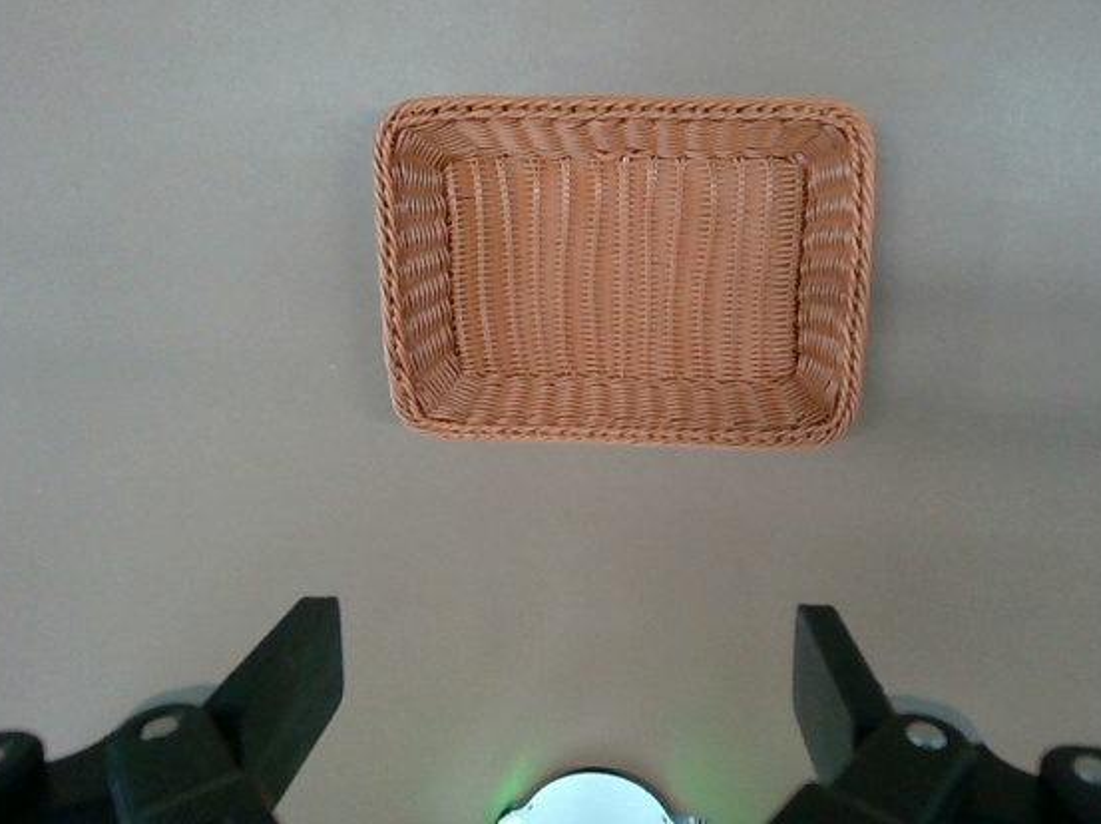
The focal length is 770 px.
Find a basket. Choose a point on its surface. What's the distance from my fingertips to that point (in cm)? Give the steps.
Where the fingertips would meet: pixel (569, 646), depth ~ 16.4 cm
Basket: pixel (614, 267), depth ~ 60.5 cm
Ahead = object depth - fingertip depth = 60.5 - 16.4 = 44.1 cm
Right of the fingertips ~ 0.8 cm
Down from the fingertips ~ -13.0 cm
Total distance = sqrt(ahead**2 + right**2 + down**2) = sqrt(44.1**2 + 0.8**2 + (-13.0)**2) = 46.0 cm
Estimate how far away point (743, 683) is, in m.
0.68
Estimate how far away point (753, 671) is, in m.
0.68
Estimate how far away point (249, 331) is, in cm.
63.3
